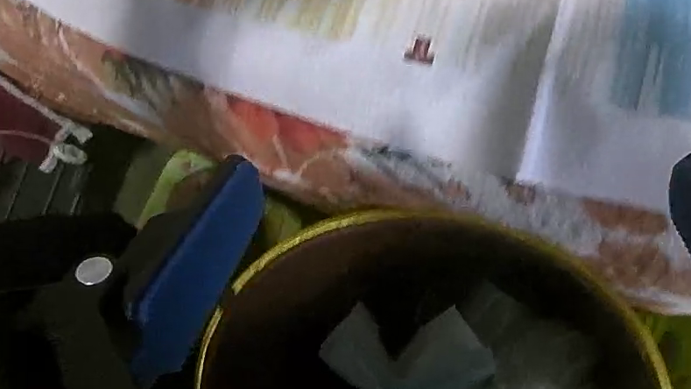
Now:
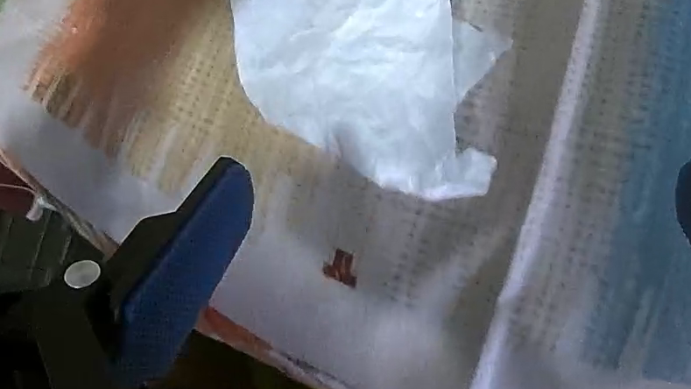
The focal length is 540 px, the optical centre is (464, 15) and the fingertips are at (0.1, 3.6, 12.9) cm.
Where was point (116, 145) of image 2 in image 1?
out of view
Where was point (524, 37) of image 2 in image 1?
out of view
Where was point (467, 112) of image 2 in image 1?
out of view
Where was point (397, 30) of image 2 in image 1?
out of view
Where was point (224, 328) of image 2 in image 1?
[305, 135]
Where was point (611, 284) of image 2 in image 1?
[627, 46]
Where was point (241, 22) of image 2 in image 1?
out of view
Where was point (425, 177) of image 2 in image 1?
out of view
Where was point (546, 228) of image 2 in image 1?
[577, 3]
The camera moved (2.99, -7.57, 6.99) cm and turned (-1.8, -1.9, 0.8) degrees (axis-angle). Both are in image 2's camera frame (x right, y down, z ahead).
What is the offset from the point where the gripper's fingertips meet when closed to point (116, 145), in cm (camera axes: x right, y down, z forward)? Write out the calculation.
Match in image 1: out of view, so can't triangulate
Depth ≈ 20.5 cm
Right of the camera ≈ -16.0 cm
Down from the camera ≈ 6.0 cm
Offset = (right, down, depth) − fingertips = (-16.0, 6.0, 20.5) − (0.1, 3.6, 12.9) = (-16.1, 2.4, 7.6) cm
If I closed now, would that point be between the fingertips? no
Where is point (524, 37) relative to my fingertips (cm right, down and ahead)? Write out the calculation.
Match in image 1: out of view, so can't triangulate
Depth ≈ 19.1 cm
Right of the camera = (x − centre x) × depth ÷ focal length = (524 − 464) × 19.1 ÷ 540 = 2.1 cm
Down from the camera = (y − centre y) × depth ÷ focal length = (37 − 15) × 19.1 ÷ 540 = 0.8 cm
Offset = (right, down, depth) − fingertips = (2.1, 0.8, 19.1) − (0.1, 3.6, 12.9) = (2.0, -2.8, 6.2) cm
If I closed now, would that point be between the fingertips? no
